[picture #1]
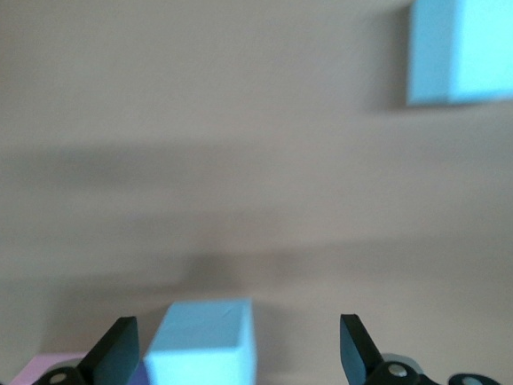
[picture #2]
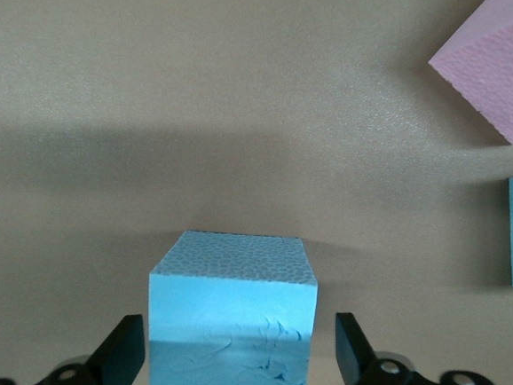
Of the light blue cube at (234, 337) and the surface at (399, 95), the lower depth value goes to the light blue cube at (234, 337).
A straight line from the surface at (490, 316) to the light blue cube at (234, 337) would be 6 inches long.
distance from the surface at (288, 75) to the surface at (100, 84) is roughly 4 inches
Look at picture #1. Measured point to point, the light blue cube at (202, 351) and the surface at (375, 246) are 6 inches apart.
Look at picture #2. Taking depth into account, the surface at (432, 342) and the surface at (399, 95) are 5 inches apart.
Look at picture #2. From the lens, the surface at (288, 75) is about 6 inches away.
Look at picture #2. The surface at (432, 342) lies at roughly 7 inches from the camera.
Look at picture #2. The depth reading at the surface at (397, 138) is 7 inches.
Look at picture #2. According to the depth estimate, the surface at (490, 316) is 7 inches from the camera.
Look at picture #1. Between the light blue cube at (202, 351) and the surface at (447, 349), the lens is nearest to the light blue cube at (202, 351).
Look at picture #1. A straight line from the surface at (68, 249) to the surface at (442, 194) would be 11 inches long.
